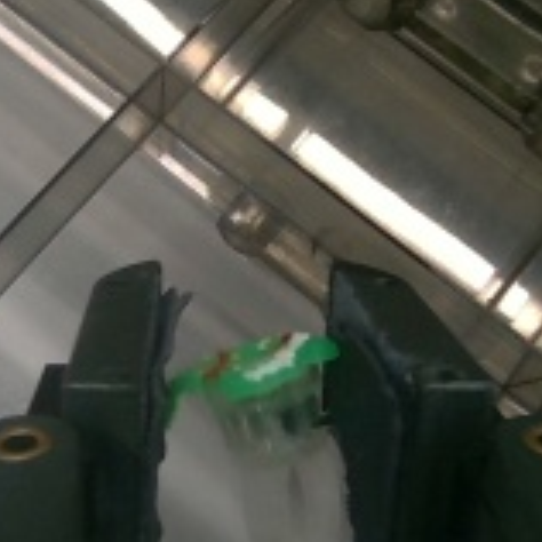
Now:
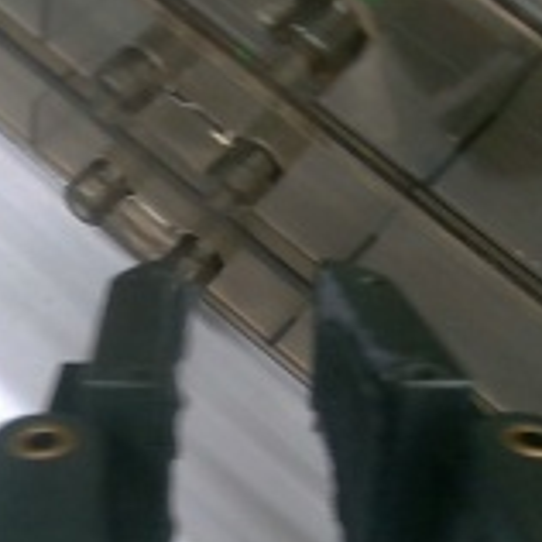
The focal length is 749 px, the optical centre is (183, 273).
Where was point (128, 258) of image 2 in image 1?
[279, 282]
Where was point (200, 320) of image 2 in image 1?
hidden
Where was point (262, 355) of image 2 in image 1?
hidden
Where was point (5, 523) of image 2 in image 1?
on the gripper
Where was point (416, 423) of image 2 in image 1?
on the gripper
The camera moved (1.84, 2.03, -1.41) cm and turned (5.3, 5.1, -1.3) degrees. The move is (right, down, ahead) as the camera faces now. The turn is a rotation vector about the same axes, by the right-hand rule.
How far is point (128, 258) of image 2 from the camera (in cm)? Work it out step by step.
Match in image 1: (279, 282)
Lens distortion: small
Corrected for the turn = (279, 282) rotated by (-5.3, -5.1, 1.3) degrees = (211, 353)
Shift in y = 353 - 258 = 95 px
Pixels from centre = 353 - 273 = 80 px
Depth = (focal length * move down - pixels from centre * move ahead) / shift = (749 * 2.03 - 80 * (-1.41)) / 95 = (1520.47 - (-112.8)) / 95 = 1633.27 / 95 = 17.2 cm
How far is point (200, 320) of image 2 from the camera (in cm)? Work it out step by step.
Match in image 1: hidden, so can't triangulate
Estimated depth: about 16.9 cm
